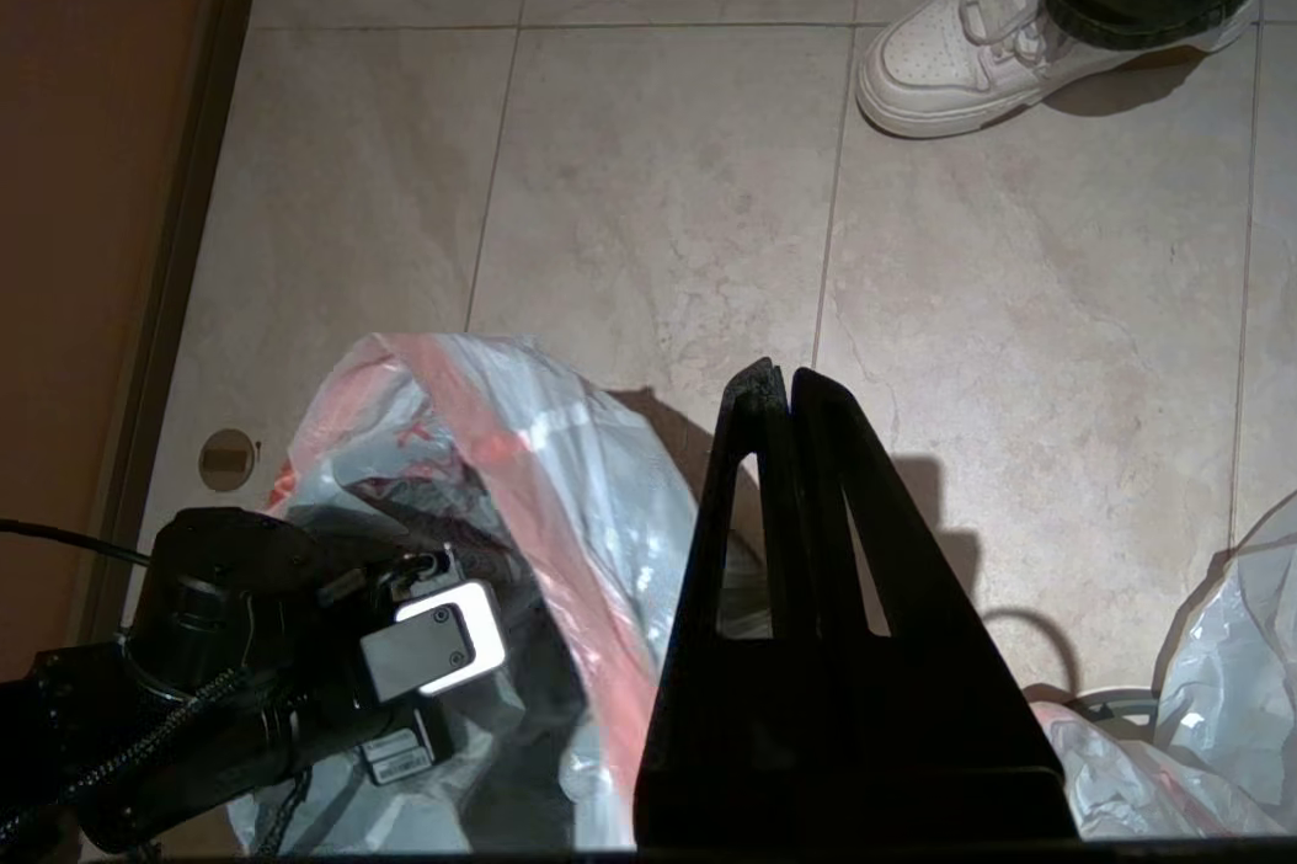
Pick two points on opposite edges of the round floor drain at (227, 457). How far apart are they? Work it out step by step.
Physical size ≈ 6.1 cm
Opposite edges: (213, 490), (239, 430)
Size in pixels = √((239 − 213)² + (490 − 430)²) = 65 px
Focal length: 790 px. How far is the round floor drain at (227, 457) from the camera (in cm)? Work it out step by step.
Depth = focal length × physical size ÷ size in pixels = 790 × 6.1 ÷ 65 = 74.1 cm
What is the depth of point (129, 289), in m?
0.719
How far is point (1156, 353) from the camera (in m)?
0.566
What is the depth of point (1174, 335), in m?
0.564
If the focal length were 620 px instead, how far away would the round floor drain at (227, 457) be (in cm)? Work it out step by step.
Depth = focal length × physical size ÷ size in pixels = 620 × 6.1 ÷ 65 = 58.2 cm
